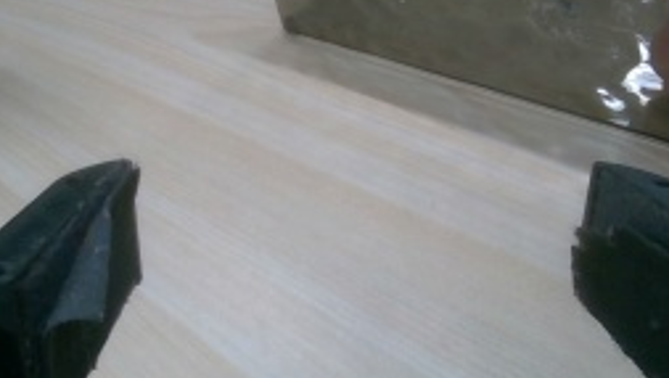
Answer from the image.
Prompt: What's the distance from my viewpoint to the bin wall at (485, 19) in centimetres?
Response: Estimated at 22.2 cm.

Prompt: How far is the point at (522, 350) to the bin wall at (485, 19) in centimetres?
Response: Approximately 12.2 cm.

Prompt: How far into the scene is the point at (17, 114), counting from the camera in centimetres?
Response: Roughly 30.7 cm from the viewpoint.

Prompt: distance from camera to the point at (43, 318) in centimetres?
Response: 6.7 cm or so.

Prompt: Check if the point at (522, 350) is closer to camera than the point at (218, 247).
Response: Yes.

Prompt: Is the point at (43, 210) more distant from the camera than 10 cm?
Response: No.

